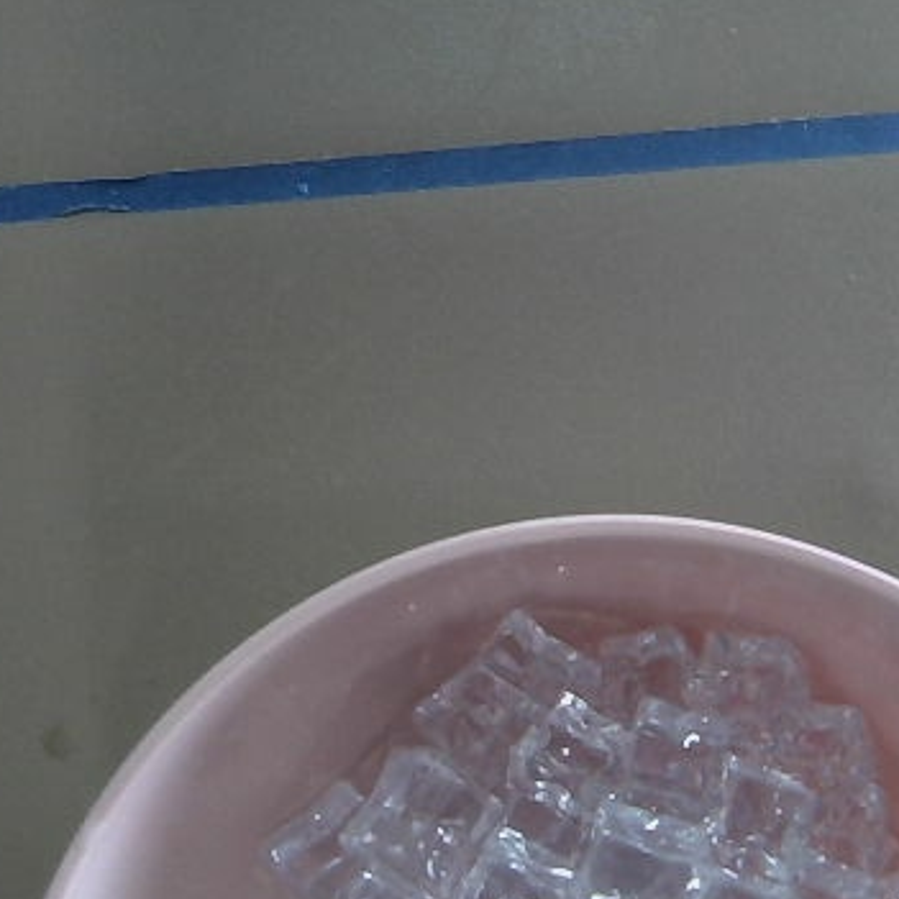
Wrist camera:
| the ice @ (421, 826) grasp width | 0.025 m |
